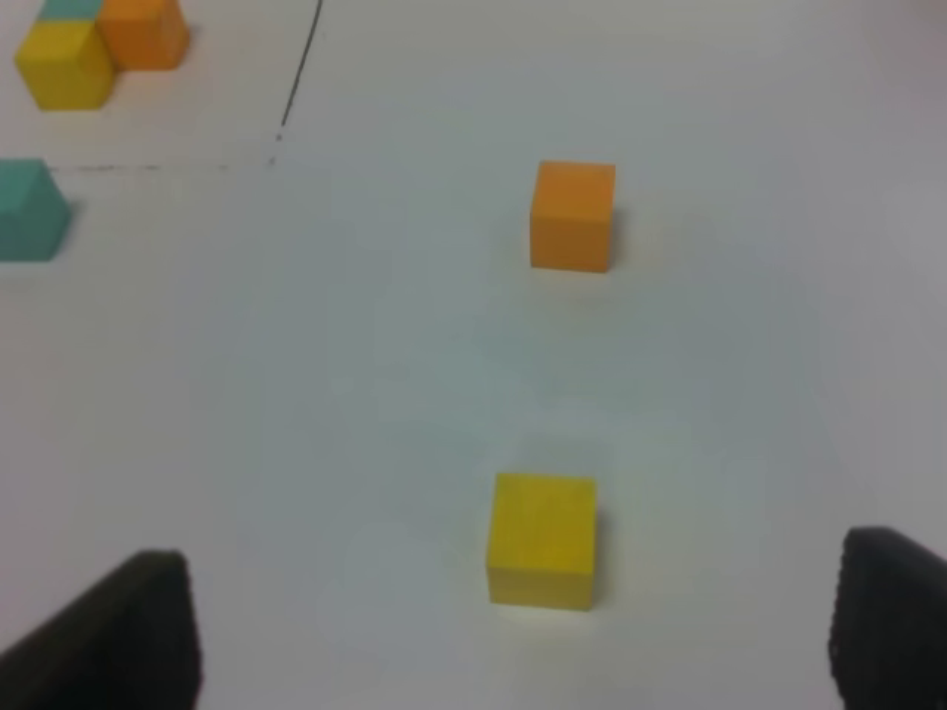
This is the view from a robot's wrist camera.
<question>Between the teal cube at (30,212) and the image centre, which has the smaller pixel x-coordinate, the object or the centre?</question>
<answer>The object</answer>
<question>Shove the teal cube at (30,212) away from the yellow cube at (543,540): does it go left or right in this picture?</question>
<answer>Left</answer>
